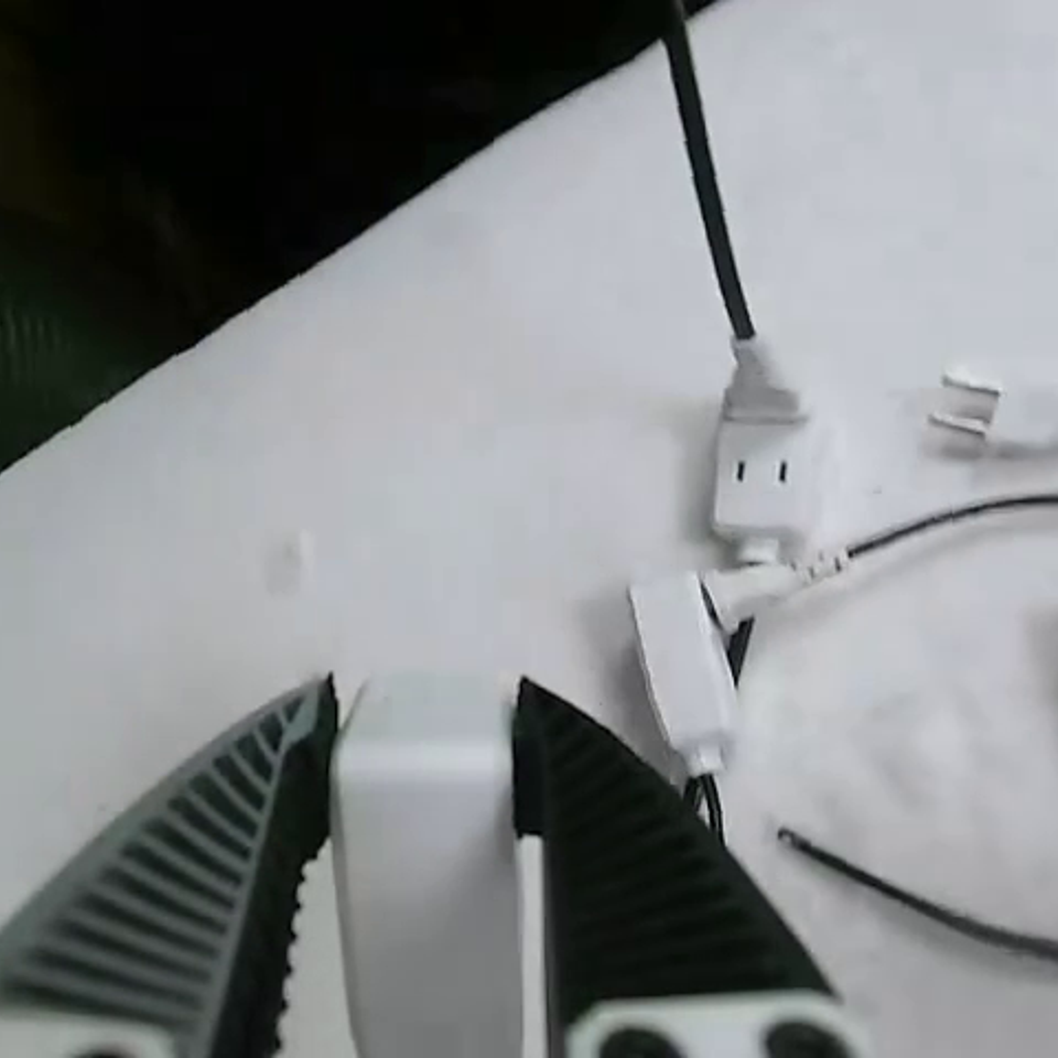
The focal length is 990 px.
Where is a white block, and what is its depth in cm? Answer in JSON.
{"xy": [424, 862], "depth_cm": 11.6}
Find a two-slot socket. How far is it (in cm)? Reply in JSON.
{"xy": [757, 477], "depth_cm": 28.6}
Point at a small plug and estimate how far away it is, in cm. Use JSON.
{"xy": [977, 411], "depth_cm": 27.7}
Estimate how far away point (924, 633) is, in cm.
27.3
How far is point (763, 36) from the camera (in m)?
0.35
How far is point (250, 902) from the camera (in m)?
0.09
